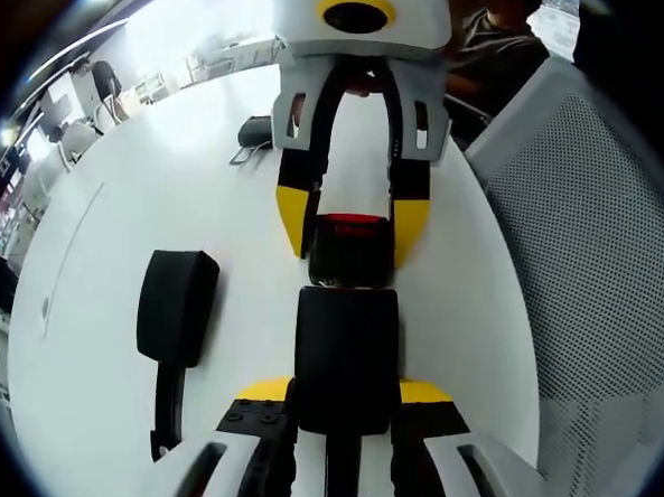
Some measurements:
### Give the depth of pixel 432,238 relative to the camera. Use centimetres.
About 16.8 centimetres

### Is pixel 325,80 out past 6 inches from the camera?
No

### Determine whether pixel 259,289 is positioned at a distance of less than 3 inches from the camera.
No

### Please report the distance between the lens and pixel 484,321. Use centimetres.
About 13.3 centimetres

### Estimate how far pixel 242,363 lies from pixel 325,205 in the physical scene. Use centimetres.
About 12.9 centimetres

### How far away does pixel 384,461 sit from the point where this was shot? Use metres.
About 0.090 metres

